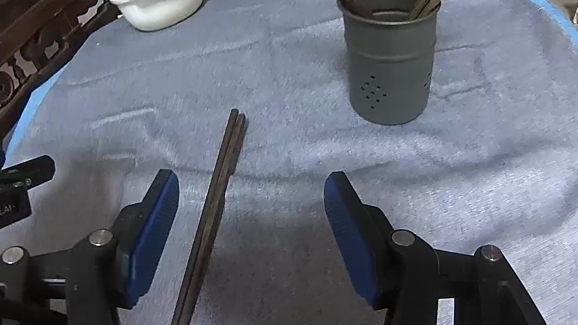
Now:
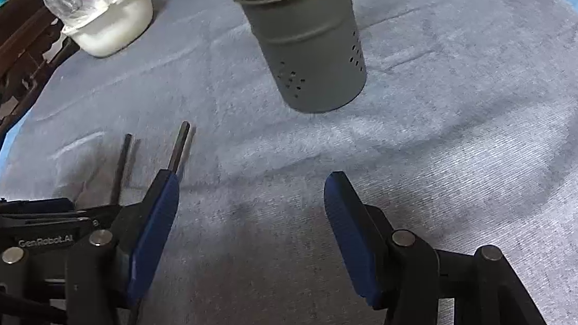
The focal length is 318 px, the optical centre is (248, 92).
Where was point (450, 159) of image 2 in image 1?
[495, 181]
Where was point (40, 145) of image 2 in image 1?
[75, 111]
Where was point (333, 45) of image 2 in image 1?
[418, 70]
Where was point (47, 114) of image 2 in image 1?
[82, 80]
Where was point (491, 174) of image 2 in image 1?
[523, 198]
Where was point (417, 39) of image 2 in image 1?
[468, 74]
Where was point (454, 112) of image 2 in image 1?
[497, 143]
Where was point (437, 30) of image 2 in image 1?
[486, 69]
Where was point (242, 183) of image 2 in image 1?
[318, 179]
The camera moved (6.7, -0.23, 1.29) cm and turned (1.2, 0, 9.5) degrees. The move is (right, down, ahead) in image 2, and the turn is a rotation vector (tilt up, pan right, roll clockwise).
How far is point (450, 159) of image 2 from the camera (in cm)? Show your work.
Same point in image 1: (495, 181)
Lens distortion: too large to triangulate
Depth by eye ~ 16.1 cm
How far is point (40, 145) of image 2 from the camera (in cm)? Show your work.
Same point in image 1: (75, 111)
Lens distortion: too large to triangulate
Depth by eye ~ 38.6 cm
